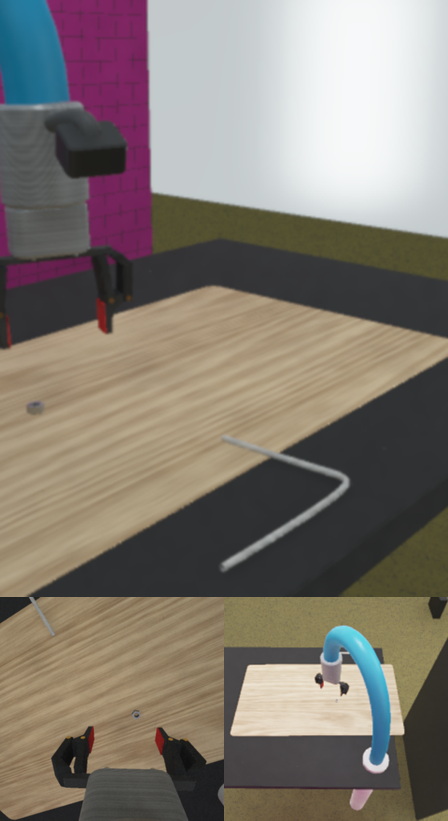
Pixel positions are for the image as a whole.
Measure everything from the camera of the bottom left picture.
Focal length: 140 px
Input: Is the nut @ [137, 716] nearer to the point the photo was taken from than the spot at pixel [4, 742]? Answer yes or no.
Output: Yes.
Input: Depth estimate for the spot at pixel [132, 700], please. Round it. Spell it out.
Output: Twenty-two centimetres.
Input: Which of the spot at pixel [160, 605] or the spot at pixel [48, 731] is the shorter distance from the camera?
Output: The spot at pixel [160, 605].
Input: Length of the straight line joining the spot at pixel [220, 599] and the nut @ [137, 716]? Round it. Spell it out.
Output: Eighteen centimetres.
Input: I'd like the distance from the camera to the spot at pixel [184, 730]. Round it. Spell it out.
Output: Twenty-four centimetres.
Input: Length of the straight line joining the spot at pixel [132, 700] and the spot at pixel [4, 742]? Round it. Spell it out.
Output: Twenty-five centimetres.
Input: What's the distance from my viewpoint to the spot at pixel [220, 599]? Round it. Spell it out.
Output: Seventeen centimetres.
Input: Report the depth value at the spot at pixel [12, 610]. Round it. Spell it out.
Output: Nineteen centimetres.
